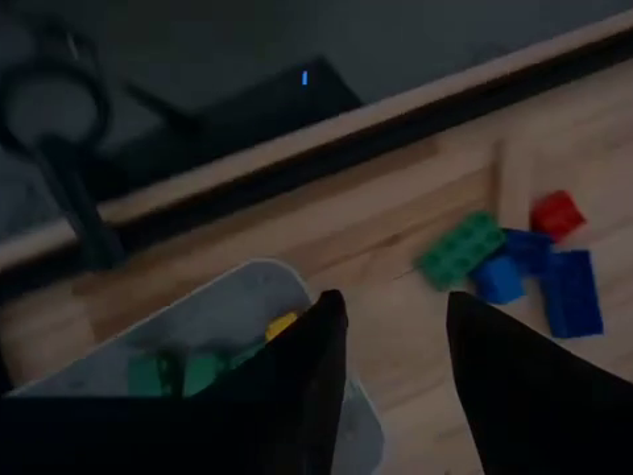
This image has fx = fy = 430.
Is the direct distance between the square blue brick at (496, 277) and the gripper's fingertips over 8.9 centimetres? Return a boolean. True
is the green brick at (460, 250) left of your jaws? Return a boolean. False
